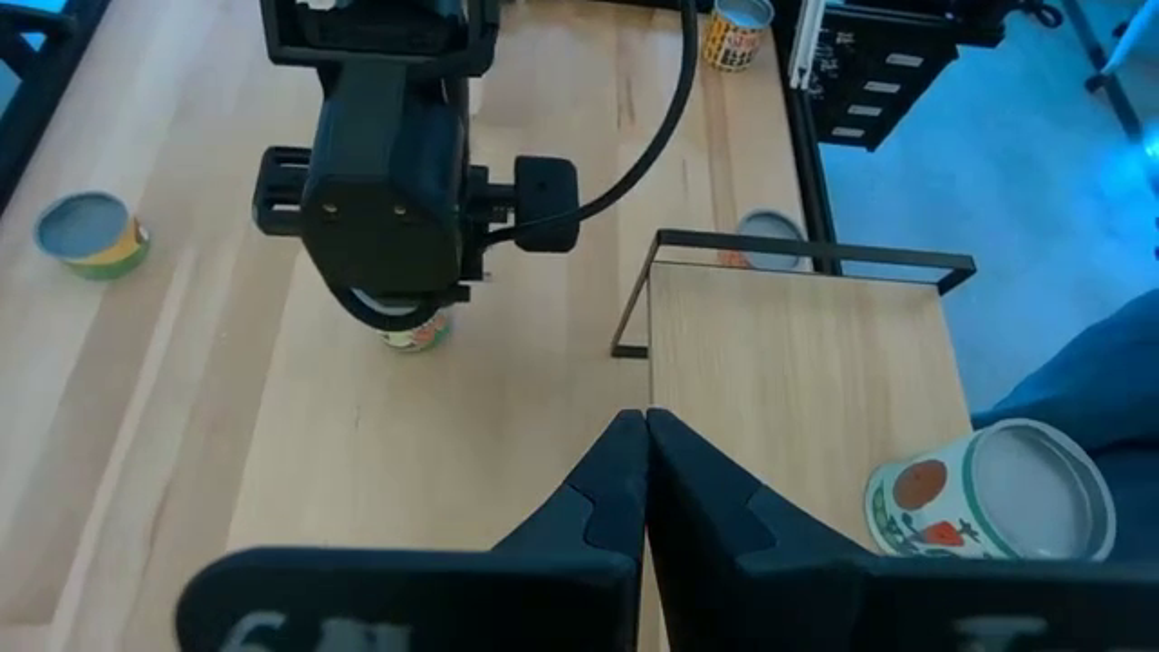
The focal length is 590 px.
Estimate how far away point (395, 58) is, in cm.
22.0
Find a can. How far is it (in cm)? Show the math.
Pixel: (91, 234)
Edge pixels: (58, 201), (127, 270)
Size in the image = sqrt((127 - 58)^2 + (270 - 201)^2) = 98 px
Real size ≈ 7.4 cm
Depth = focal length * real size / size in the image = 590 * 7.4 / 98 = 44.6 cm
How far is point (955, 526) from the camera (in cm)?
26.0
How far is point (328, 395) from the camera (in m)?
0.46
